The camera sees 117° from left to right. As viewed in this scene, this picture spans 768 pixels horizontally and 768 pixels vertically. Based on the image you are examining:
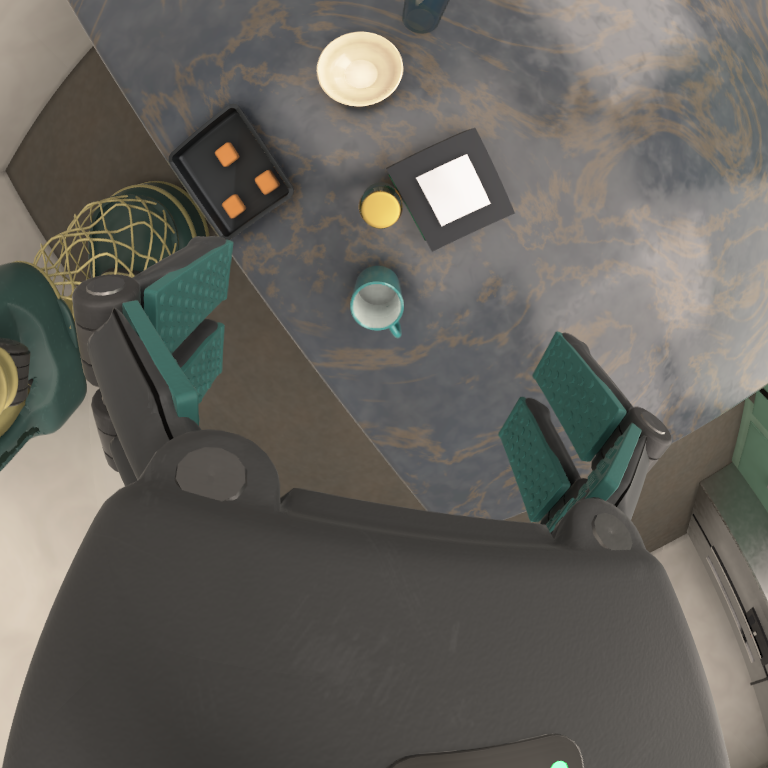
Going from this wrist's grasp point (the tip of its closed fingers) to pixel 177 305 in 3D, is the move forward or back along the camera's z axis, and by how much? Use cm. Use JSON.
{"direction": "back", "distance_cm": 4.8}

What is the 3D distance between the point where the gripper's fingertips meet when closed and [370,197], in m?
0.387

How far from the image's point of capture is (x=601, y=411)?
94mm

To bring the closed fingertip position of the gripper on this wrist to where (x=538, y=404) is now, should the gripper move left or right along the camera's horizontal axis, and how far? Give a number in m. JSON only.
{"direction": "right", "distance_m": 0.059}

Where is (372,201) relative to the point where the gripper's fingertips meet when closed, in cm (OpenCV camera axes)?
(-1.5, -22.2, 31.6)

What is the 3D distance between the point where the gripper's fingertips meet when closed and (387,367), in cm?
60.0

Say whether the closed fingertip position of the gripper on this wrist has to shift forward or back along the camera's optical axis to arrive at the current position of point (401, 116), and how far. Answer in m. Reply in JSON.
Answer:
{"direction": "forward", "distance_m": 0.344}

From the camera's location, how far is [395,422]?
2.645ft

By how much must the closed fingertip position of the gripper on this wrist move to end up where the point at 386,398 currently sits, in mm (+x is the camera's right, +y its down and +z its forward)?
(5, 42, 641)

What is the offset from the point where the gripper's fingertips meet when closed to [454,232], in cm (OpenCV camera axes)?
(10.3, -20.9, 38.6)

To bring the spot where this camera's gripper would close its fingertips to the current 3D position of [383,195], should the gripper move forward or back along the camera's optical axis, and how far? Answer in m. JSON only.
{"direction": "forward", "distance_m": 0.312}

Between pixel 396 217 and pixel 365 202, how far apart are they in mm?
45

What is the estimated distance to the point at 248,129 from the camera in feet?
1.548

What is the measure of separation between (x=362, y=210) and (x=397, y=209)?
4.5 centimetres

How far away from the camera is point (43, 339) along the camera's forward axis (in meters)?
0.657

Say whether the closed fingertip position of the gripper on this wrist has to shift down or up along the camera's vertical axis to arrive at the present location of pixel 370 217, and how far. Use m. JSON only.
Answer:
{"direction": "up", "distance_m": 0.204}

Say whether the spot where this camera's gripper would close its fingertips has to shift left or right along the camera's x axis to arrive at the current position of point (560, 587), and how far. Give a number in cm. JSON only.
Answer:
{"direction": "right", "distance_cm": 2.0}

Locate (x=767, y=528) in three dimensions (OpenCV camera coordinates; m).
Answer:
(3.085, 1.162, 1.726)

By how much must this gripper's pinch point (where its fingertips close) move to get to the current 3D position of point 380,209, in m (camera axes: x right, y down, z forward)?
(-0.005, -0.213, 0.322)

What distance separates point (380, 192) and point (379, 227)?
0.047 meters
